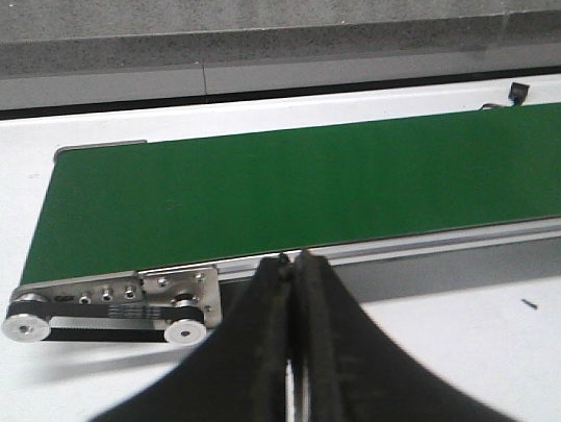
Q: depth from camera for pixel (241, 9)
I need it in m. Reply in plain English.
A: The distance between the lens and pixel (241, 9) is 0.613m.
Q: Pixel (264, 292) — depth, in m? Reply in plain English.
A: The distance from the camera to pixel (264, 292) is 0.099m.
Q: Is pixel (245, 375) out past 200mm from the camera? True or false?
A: False.
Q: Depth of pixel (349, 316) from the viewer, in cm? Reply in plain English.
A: In camera coordinates, pixel (349, 316) has a depth of 8.8cm.
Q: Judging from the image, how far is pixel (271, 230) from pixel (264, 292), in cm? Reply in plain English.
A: The actual distance between pixel (271, 230) and pixel (264, 292) is close to 27.6cm.
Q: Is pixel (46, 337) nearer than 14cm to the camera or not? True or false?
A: False.
